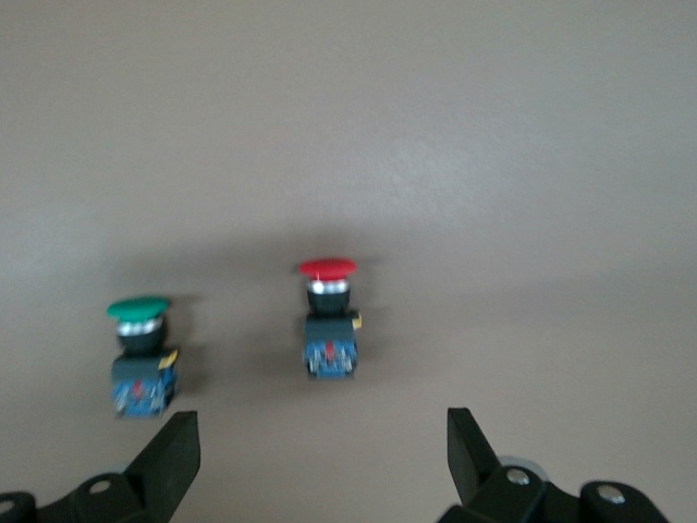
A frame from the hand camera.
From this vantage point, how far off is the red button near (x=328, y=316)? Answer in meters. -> 0.290
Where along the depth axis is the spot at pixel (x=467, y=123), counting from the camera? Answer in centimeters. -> 29.0
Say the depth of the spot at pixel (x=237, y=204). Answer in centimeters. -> 29.9
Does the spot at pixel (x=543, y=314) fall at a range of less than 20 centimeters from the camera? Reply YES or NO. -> NO.
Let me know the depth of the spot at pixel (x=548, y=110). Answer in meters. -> 0.289
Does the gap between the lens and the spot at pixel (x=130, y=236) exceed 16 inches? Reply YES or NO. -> NO.
